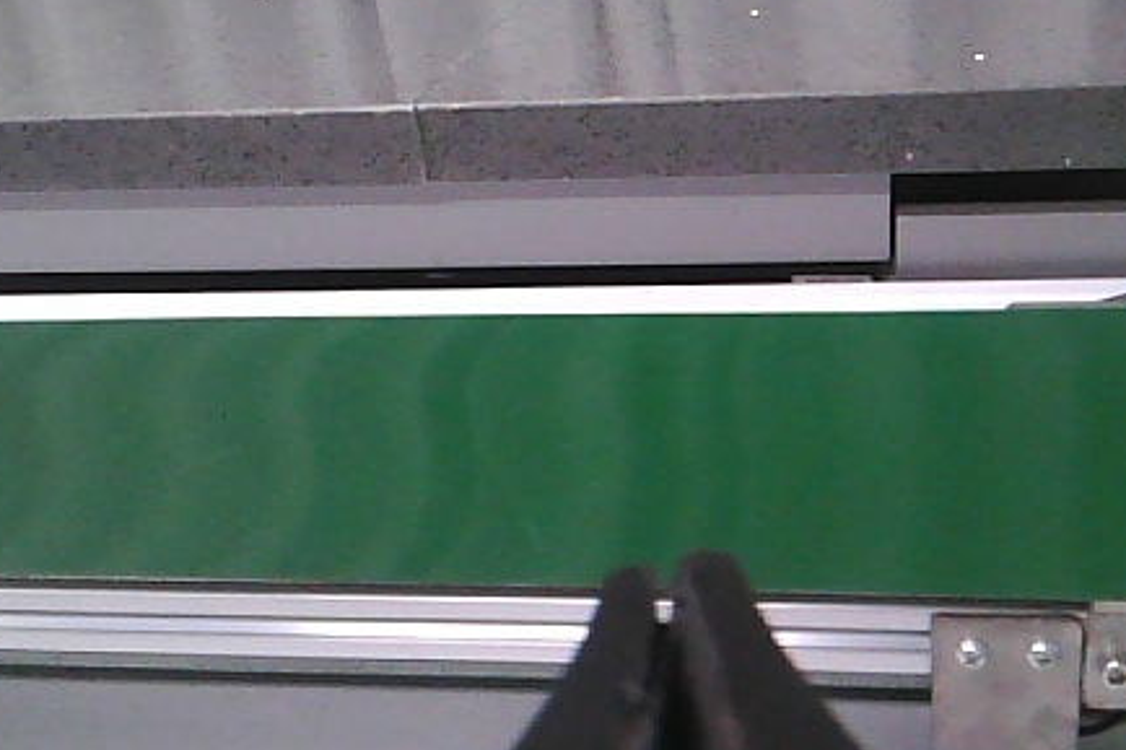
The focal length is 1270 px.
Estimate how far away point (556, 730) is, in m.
0.085
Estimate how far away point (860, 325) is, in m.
0.419
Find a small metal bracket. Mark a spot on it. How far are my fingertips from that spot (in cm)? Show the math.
Where the fingertips would meet: pixel (684, 658), depth ≈ 11.7 cm
Small metal bracket: pixel (1005, 665), depth ≈ 29.2 cm
Forward = object depth - fingertip depth = 29.2 - 11.7 = 17.5 cm
Right of the fingertips ≈ 7.4 cm
Down from the fingertips ≈ 4.9 cm
Total distance = √(forward² + right² + down²) = √(17.5² + 7.4² + 4.9²) = 19.6 cm
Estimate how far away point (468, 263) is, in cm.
63.3
